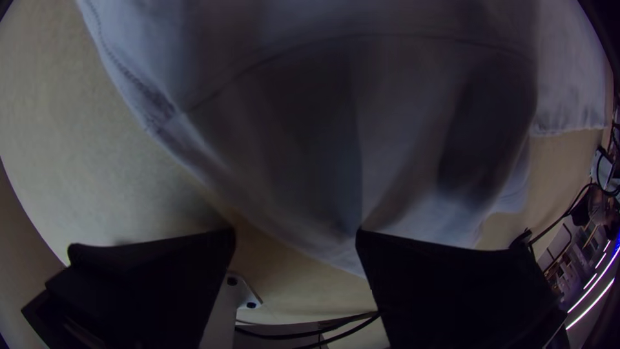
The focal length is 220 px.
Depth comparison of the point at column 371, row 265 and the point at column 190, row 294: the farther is the point at column 371, row 265.
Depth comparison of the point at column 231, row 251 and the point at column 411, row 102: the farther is the point at column 231, row 251.
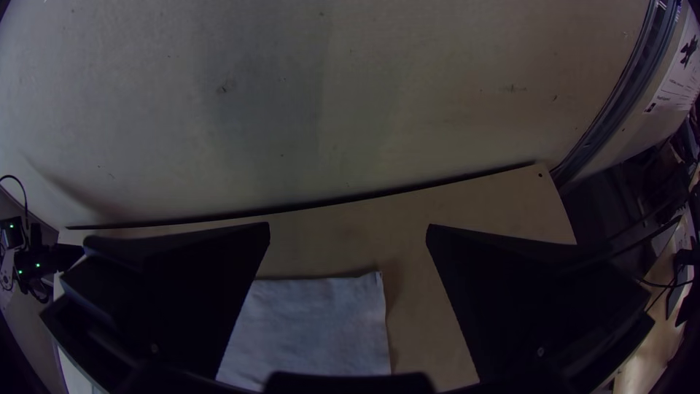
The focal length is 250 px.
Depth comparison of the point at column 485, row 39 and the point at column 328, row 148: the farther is the point at column 328, row 148.
